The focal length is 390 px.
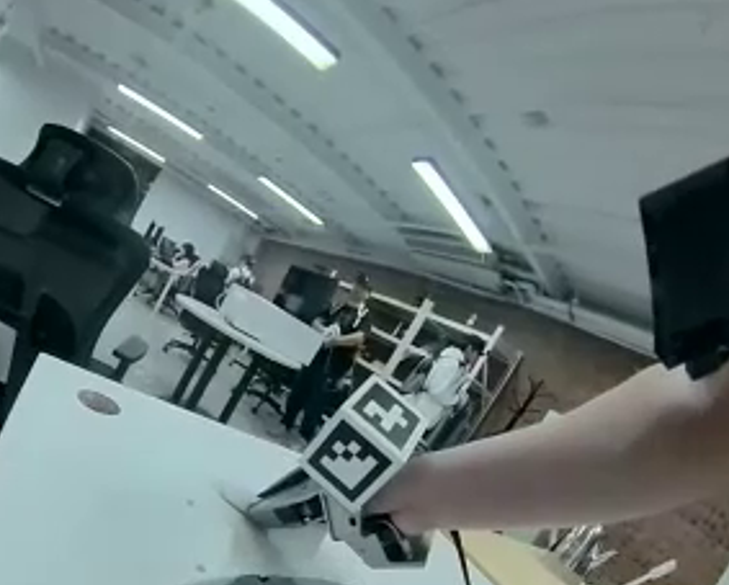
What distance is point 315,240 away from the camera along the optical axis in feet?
19.79

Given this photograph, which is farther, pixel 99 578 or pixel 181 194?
pixel 181 194

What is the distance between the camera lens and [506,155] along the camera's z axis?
3.10m

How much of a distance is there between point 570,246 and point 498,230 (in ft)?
2.48

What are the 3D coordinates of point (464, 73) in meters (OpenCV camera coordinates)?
(0.686, -1.418, 2.550)

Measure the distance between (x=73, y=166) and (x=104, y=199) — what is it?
4.02 inches

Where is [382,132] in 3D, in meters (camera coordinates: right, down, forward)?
(0.202, -1.485, 3.737)

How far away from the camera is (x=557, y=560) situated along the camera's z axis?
106.5 centimetres

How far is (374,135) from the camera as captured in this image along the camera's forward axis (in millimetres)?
3834

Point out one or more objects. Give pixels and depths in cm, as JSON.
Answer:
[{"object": "table", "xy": [63, 511], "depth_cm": 19.2}]

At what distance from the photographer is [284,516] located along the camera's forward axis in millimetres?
318

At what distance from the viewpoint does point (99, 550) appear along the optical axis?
0.602 ft

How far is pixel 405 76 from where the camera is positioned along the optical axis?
100.88 inches

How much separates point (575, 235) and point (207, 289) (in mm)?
3555

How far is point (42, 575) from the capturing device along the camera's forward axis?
0.13m

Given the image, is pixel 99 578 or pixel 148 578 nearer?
pixel 99 578

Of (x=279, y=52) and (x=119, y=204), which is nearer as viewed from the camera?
(x=119, y=204)

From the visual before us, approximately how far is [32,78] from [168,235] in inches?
119.98
